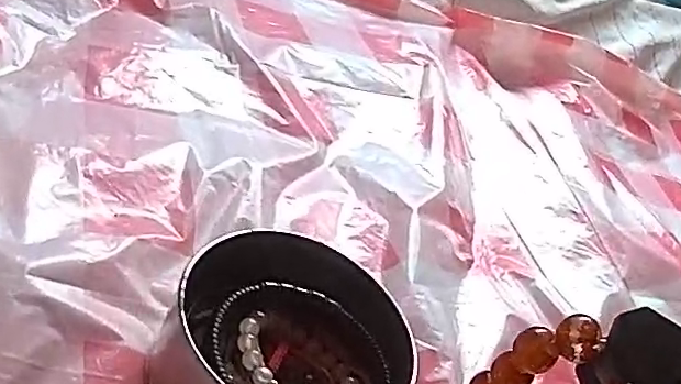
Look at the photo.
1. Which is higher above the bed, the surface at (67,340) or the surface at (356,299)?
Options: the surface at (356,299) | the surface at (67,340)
the surface at (356,299)
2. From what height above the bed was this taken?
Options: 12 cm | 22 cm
22 cm
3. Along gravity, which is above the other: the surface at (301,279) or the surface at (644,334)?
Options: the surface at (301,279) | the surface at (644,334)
the surface at (644,334)
